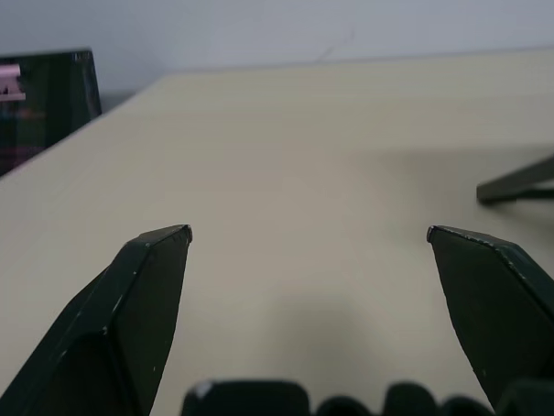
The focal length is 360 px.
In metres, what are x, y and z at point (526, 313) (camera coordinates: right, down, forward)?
(0.045, 0.019, 0.065)

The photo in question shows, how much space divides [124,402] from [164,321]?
1.8cm

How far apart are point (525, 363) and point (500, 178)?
6.96 inches

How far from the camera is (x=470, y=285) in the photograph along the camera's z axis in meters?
0.082

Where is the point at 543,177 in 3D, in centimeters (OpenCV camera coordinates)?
(13.0, -1.5, 17.2)

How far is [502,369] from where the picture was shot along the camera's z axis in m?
0.071

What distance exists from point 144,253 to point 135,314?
12mm

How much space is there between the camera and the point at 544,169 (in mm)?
170

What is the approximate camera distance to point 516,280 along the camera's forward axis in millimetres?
67

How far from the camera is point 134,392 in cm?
6.6

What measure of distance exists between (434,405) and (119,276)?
0.188 ft

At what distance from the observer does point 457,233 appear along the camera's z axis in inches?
3.47

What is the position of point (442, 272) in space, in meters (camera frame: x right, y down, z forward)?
(0.044, 0.017, 0.095)

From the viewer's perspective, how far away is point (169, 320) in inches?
3.34

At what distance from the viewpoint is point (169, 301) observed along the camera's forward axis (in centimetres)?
8.4

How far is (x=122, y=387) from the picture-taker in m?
0.064

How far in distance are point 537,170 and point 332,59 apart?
1.595ft
